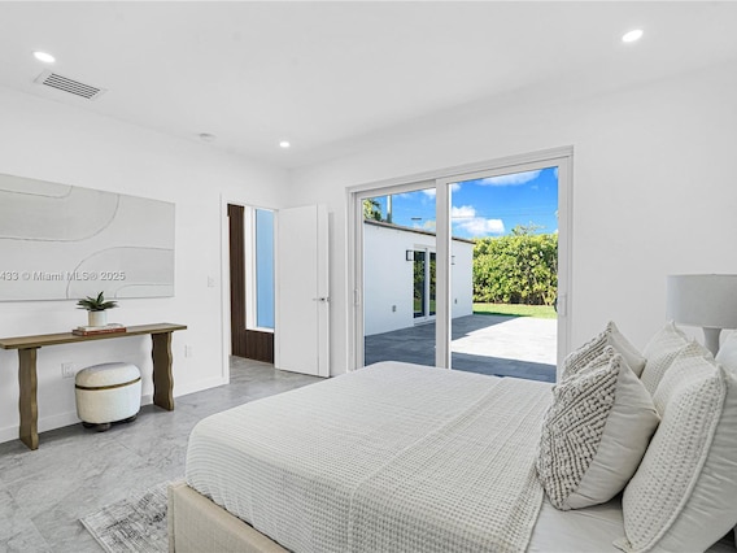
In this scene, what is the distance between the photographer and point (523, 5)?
2068 millimetres

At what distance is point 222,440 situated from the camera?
1496 millimetres

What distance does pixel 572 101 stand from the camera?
3.15m

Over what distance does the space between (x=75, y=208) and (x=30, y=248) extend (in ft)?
1.51

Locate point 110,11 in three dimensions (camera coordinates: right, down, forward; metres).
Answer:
(-1.37, -1.41, 2.11)

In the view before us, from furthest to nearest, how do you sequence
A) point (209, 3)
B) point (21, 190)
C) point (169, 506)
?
point (21, 190), point (209, 3), point (169, 506)

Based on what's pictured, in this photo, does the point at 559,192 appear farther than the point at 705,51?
Yes

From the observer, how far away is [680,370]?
1.15 metres

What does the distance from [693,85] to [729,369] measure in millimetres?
2443

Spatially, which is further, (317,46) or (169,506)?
(317,46)

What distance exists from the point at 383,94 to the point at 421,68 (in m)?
0.48

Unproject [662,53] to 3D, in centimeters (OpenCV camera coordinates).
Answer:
(189, -143, 250)

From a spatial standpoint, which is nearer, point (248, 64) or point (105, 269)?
point (248, 64)

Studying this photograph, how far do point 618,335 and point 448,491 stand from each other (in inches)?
38.5

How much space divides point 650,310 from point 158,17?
12.1 ft

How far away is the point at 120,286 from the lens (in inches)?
141

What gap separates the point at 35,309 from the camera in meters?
3.12

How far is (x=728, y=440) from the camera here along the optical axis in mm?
796

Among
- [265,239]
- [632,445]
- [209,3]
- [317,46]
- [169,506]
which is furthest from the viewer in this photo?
[265,239]

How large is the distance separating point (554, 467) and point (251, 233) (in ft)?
18.0

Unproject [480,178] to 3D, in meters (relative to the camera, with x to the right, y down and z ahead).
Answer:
(1.07, -0.93, 3.72)

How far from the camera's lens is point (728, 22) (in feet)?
7.15

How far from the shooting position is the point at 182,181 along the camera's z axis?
13.4 feet
